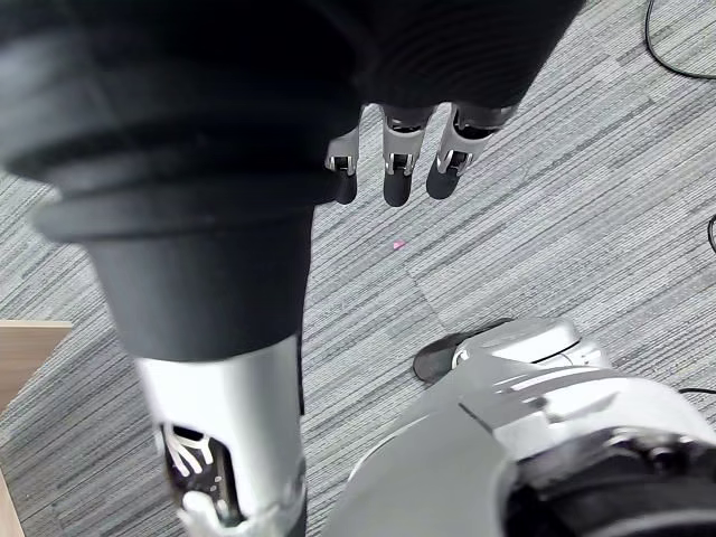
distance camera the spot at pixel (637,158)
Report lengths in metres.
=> 0.523 m
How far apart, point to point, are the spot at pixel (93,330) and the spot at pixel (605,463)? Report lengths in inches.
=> 35.7 in
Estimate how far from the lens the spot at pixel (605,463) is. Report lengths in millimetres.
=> 91 mm
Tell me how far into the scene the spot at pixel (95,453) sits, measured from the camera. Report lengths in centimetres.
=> 71.2 cm
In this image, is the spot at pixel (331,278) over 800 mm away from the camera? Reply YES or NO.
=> NO
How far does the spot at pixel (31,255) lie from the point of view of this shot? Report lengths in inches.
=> 31.6 in
